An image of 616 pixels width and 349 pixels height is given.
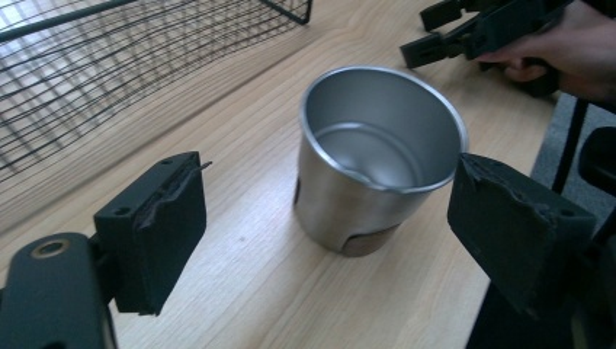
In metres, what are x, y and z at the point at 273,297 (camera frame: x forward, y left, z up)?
(0.174, 0.019, -0.068)

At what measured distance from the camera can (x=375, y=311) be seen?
0.177m

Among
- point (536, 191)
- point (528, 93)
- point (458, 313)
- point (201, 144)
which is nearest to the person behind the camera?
point (536, 191)

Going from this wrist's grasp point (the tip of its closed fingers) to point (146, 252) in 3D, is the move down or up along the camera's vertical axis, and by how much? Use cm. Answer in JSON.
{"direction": "down", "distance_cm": 2.2}

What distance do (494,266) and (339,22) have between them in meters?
0.333

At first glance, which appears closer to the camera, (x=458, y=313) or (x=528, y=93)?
(x=458, y=313)

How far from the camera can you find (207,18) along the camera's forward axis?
0.319 m

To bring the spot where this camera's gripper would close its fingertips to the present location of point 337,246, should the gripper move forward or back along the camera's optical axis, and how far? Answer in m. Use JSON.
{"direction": "forward", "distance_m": 0.078}

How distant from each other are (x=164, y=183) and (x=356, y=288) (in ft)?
0.448

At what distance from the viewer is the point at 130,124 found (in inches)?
9.02

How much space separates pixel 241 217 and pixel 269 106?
0.103m

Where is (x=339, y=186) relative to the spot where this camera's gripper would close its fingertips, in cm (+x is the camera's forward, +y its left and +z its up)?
(2.5, -0.8, -1.0)

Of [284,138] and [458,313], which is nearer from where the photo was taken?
[458,313]

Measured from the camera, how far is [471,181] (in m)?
0.088

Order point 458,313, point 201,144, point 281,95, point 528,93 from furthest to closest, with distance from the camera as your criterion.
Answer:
point 528,93 → point 281,95 → point 201,144 → point 458,313

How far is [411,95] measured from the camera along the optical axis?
17.1 cm

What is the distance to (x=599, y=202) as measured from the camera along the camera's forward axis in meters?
0.968

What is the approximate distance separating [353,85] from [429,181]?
2.61 inches

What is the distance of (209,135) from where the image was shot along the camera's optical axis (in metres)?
0.234

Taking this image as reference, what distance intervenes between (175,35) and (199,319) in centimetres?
25.4

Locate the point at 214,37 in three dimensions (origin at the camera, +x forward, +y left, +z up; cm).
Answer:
(30.2, 9.0, 13.2)

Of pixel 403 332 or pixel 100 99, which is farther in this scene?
pixel 100 99

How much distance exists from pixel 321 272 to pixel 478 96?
238 millimetres

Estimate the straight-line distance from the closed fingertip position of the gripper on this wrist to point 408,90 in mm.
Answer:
90

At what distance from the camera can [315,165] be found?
13.6 centimetres

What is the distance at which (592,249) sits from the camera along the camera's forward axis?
66mm

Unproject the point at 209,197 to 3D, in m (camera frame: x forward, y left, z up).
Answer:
(0.205, 0.064, -0.014)
